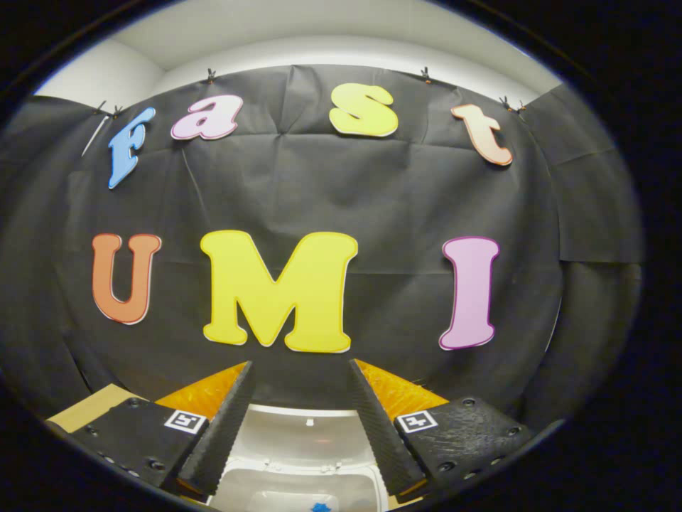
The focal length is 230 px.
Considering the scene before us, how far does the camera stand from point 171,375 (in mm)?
403

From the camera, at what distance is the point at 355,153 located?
508 millimetres

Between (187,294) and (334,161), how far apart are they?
1.658 feet

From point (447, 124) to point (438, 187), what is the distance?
0.876ft

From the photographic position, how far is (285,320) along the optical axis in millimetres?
455

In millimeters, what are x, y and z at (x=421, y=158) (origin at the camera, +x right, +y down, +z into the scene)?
(219, -283, 516)

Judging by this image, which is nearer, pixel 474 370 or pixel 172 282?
pixel 172 282

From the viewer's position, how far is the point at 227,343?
44.3 centimetres

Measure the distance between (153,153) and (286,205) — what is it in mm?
495

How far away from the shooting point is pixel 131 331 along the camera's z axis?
392 mm

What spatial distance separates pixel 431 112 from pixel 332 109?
30.9 cm

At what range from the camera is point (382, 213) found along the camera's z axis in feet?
1.637

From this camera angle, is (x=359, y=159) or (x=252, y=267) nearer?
(x=252, y=267)

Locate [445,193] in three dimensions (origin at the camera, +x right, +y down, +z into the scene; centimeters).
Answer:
(26.7, -17.4, 50.6)

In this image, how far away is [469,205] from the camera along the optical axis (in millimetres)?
498

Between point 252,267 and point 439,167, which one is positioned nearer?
point 252,267

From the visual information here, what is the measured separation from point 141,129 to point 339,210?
0.765 metres

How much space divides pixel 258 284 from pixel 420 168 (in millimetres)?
500

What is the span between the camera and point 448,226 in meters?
0.497

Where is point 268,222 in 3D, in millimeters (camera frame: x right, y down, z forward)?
(-154, -84, 468)

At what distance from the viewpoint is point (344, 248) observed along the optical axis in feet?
1.559
